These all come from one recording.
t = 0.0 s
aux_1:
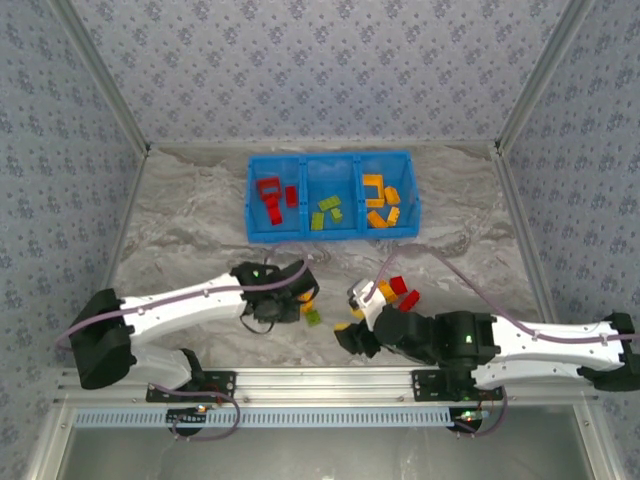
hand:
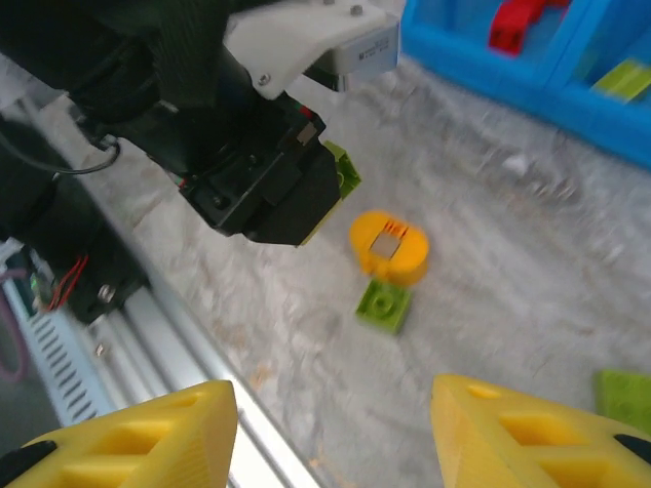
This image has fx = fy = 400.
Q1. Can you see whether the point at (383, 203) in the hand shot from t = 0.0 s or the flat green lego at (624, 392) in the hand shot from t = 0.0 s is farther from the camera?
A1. point at (383, 203) in the hand shot from t = 0.0 s

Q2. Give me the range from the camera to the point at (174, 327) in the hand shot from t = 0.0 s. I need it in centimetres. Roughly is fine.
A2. 34

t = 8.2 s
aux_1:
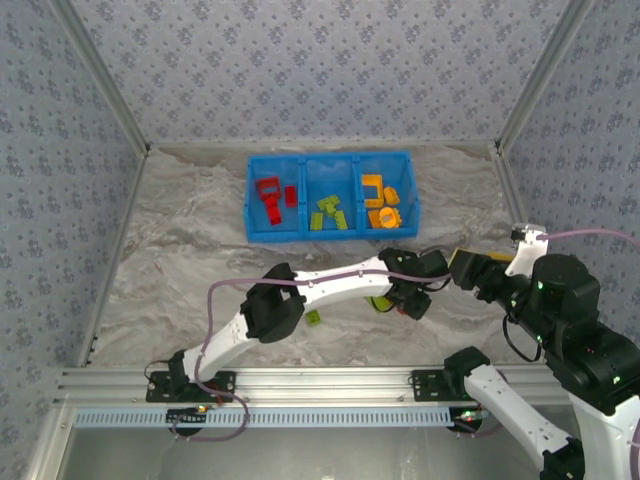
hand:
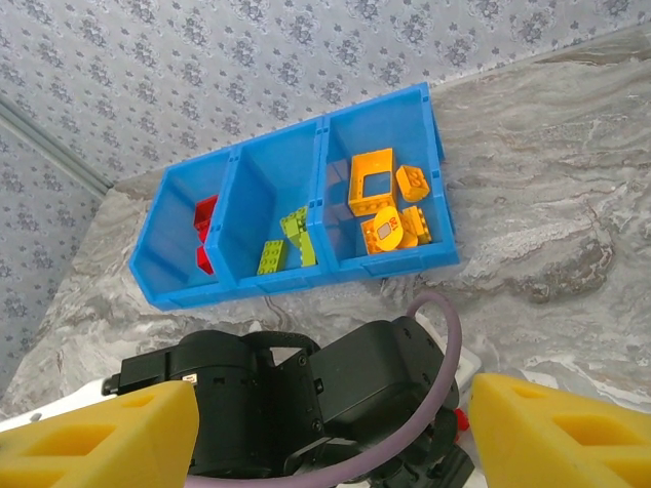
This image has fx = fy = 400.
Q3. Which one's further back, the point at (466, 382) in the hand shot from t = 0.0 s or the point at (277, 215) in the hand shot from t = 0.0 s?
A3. point at (277, 215) in the hand shot from t = 0.0 s

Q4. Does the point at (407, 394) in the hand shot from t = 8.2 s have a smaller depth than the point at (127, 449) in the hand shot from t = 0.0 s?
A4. no

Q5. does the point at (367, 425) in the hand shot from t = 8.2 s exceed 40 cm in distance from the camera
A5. no

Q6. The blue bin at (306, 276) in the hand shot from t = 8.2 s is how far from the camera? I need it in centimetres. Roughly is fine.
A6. 51

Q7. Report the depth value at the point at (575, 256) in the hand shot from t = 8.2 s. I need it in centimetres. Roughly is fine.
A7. 44

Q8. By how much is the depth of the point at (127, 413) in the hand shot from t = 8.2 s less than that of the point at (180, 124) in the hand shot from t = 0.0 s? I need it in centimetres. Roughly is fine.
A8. 8

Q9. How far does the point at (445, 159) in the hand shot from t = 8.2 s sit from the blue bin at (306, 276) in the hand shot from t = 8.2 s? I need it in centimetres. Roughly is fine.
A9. 28

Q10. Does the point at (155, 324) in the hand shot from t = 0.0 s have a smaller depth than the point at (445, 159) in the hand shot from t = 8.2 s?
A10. yes

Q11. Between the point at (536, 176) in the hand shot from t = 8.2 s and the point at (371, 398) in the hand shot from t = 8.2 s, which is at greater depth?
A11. point at (536, 176) in the hand shot from t = 8.2 s

